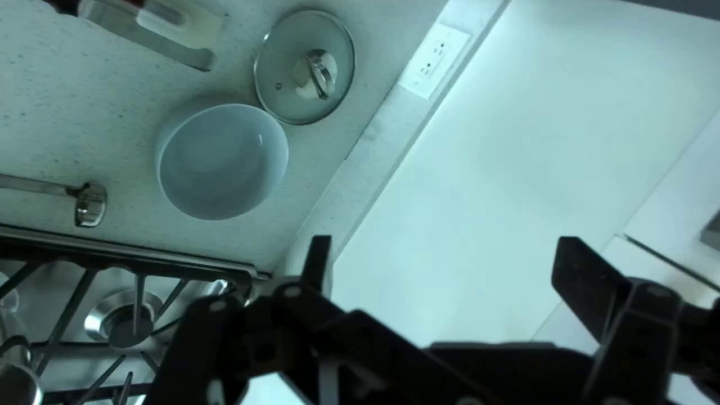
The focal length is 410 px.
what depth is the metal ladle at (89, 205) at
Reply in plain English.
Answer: I'd say 49.4 cm.
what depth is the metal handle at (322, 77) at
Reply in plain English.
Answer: I'd say 60.0 cm.
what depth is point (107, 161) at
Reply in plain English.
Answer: I'd say 51.9 cm.
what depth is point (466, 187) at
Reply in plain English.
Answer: I'd say 62.7 cm.
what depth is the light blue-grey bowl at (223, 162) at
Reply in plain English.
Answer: I'd say 60.7 cm.
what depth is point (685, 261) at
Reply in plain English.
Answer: I'd say 19.7 cm.
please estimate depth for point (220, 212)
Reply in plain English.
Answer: Close to 59.2 cm.
